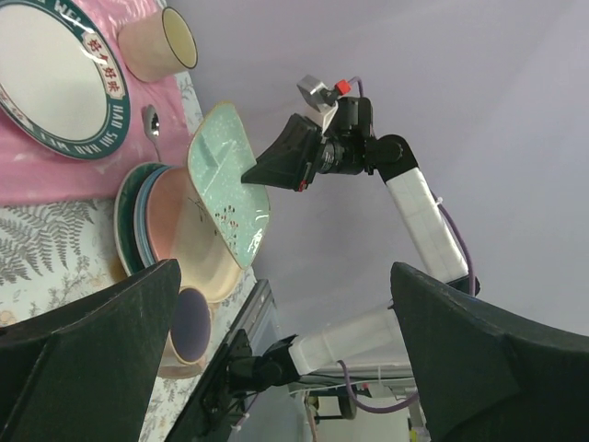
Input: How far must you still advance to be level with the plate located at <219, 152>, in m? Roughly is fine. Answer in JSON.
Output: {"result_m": 0.29}
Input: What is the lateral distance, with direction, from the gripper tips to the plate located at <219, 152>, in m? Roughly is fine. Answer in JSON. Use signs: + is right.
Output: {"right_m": -0.09}
